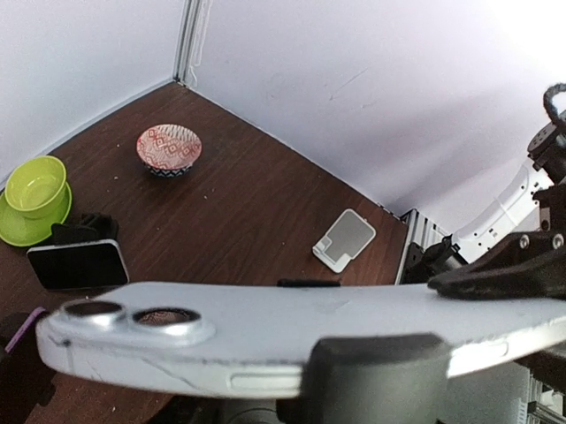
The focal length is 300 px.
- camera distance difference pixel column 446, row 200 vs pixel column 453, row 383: 0.206 m
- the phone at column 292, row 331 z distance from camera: 0.061 m
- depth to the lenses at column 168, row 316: 0.058 m
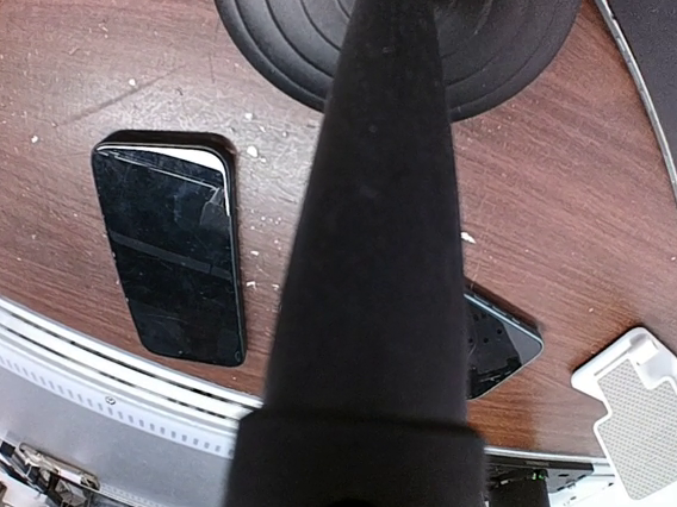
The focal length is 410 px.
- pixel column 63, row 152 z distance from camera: 0.166 m
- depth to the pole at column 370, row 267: 0.038 m
